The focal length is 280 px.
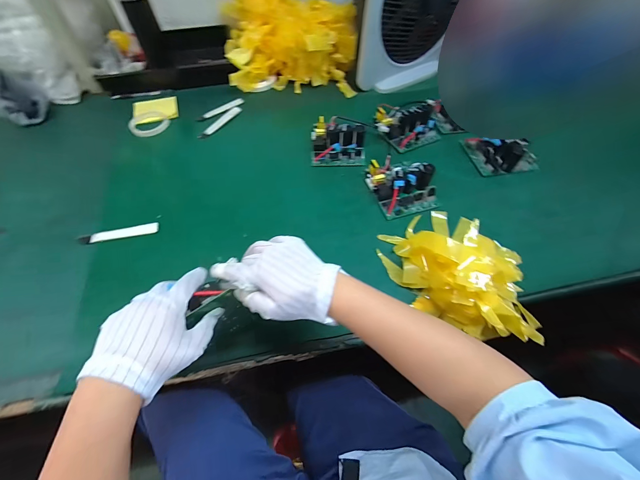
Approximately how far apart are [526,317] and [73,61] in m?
1.17

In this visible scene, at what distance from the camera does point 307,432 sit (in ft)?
1.69

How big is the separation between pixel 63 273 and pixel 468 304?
68.0 cm

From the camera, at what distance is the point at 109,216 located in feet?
1.85

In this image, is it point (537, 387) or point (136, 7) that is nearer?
point (537, 387)

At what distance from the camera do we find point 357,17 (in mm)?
706

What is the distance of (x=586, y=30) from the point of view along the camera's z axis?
3.071ft

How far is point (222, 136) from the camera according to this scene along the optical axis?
0.69m

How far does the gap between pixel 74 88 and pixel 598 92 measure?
5.163 feet

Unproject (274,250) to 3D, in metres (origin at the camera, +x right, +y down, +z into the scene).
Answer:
(-0.054, 0.012, 0.332)

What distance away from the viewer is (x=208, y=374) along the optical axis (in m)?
0.42

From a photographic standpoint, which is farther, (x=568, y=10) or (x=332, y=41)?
(x=568, y=10)

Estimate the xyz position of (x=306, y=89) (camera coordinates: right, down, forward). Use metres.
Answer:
(-0.039, -0.437, 0.809)

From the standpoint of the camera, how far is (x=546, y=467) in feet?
0.70

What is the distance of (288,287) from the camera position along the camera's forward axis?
30.3 centimetres

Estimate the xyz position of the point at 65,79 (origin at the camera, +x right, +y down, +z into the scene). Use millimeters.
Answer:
(-695, -436, 760)

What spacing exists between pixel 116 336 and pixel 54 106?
852 millimetres

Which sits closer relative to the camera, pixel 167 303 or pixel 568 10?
pixel 167 303

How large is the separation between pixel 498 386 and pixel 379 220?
33.8cm

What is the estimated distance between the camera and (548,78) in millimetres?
1100

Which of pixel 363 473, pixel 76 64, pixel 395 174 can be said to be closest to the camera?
pixel 363 473

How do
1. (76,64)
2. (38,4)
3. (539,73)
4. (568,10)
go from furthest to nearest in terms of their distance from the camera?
(539,73)
(568,10)
(76,64)
(38,4)

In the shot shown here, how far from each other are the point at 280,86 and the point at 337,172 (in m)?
0.39
